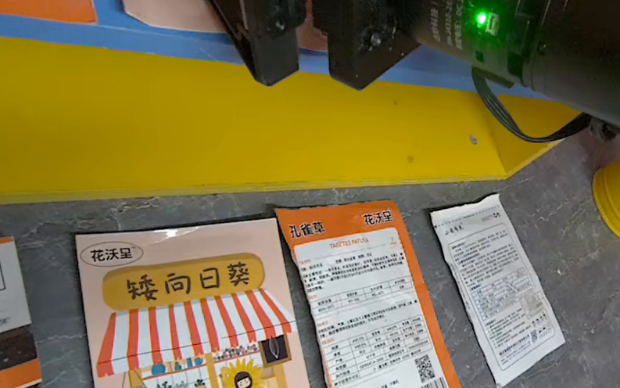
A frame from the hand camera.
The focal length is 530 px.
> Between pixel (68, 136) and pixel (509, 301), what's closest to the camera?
Pixel (68, 136).
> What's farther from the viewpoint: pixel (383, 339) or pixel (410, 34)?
Pixel (383, 339).
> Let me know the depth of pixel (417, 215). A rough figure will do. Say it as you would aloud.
Seventeen inches.
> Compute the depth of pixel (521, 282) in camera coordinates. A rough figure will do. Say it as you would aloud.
Eighteen inches.
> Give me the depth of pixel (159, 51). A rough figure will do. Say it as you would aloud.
Nine inches.
